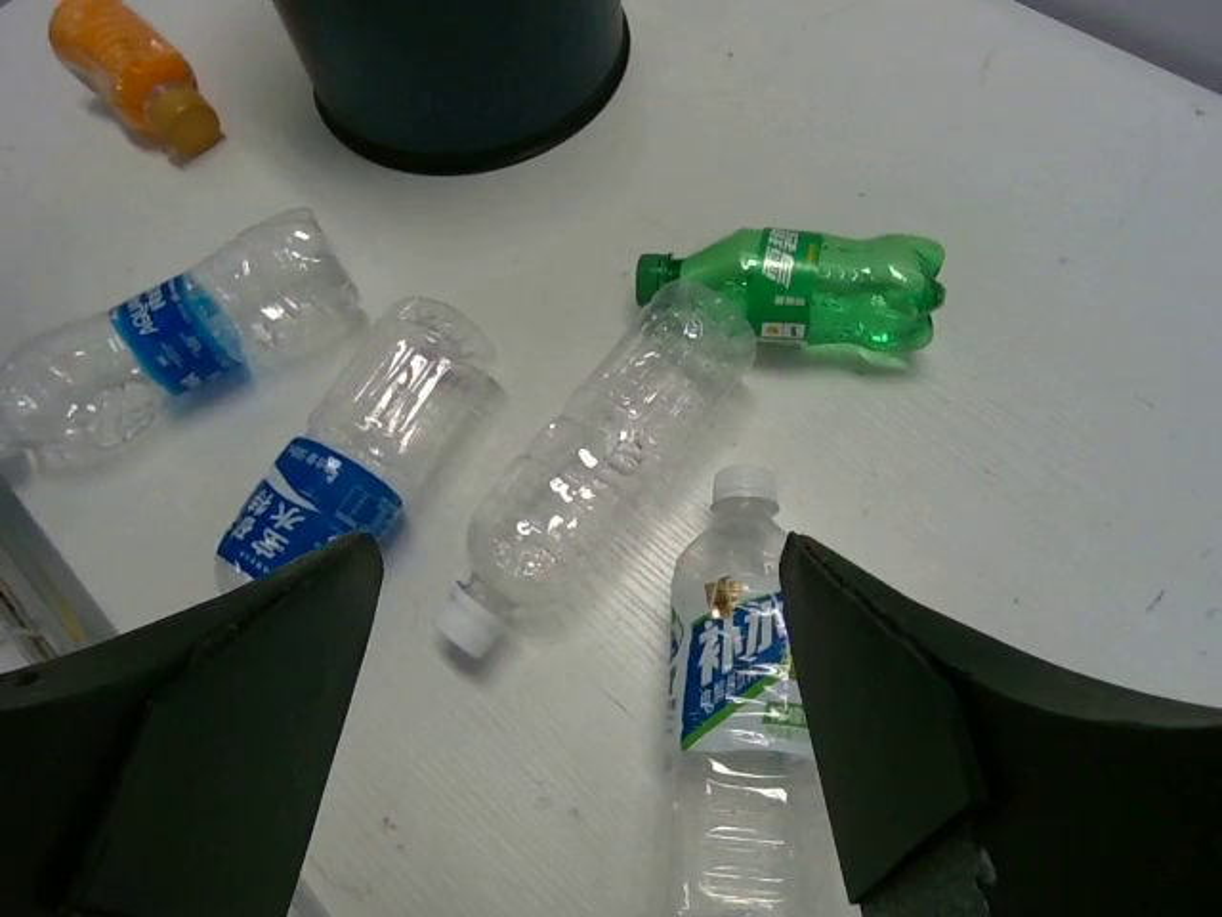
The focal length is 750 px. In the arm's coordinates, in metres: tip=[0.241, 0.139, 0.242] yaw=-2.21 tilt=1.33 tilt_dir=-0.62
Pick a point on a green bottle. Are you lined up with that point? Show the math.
Green bottle: pixel (808, 287)
Where the gripper would land if lowered vertically: (634, 709)
Error right in the image ≈ 0.092 m
Error up in the image ≈ 0.199 m
Image right, in the arm's axes = (cos(yaw), sin(yaw)) = (cos(-2.21), sin(-2.21)) = (-0.597, -0.803)
Image up, in the arm's axes = (-sin(yaw), cos(yaw)) = (0.803, -0.597)
Move = error right × image right + error up × image up = 0.092 × (-0.597, -0.803) + 0.199 × (0.803, -0.597) = (0.105, -0.193) m
Target = tip + move = (0.241, 0.139) + (0.105, -0.193) = (0.346, -0.054) m
Length of the move = √(0.105² + (-0.193)²) = 0.220 m
Lined up (within 0.02 m)? 0.220 ≥ 0.02, so no
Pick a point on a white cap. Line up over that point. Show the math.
White cap: pixel (468, 625)
Where the gripper would land if lowered vertically: (634, 709)
Error right in the image ≈ -0.073 m
Error up in the image ≈ 0.032 m
Image right, in the arm's axes = (cos(yaw), sin(yaw)) = (cos(-2.21), sin(-2.21)) = (-0.597, -0.803)
Image up, in the arm's axes = (-sin(yaw), cos(yaw)) = (0.803, -0.597)
Move = error right × image right + error up × image up = -0.073 × (-0.597, -0.803) + 0.032 × (0.803, -0.597) = (0.069, 0.040) m
Target = tip + move = (0.241, 0.139) + (0.069, 0.040) = (0.310, 0.179) m
Length of the move = √(0.069² + 0.040²) = 0.080 m
Lined up already (within 0.02 m)? 0.080 ≥ 0.02, so no
